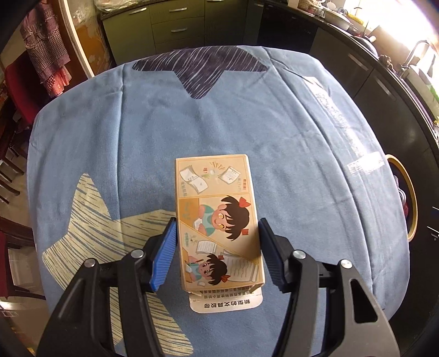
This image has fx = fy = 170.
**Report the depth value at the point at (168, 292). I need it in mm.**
It's roughly 122mm from the lens.

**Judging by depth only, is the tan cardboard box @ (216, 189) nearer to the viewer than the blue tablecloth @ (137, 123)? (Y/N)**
Y

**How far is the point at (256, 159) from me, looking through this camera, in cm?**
Maybe 17.6cm.

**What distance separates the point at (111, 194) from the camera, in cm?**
Somewhere near 15.4cm.

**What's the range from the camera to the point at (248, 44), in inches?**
It's about 47.8in away.

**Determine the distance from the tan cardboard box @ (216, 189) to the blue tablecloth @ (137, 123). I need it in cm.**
That's roughly 15.0cm.

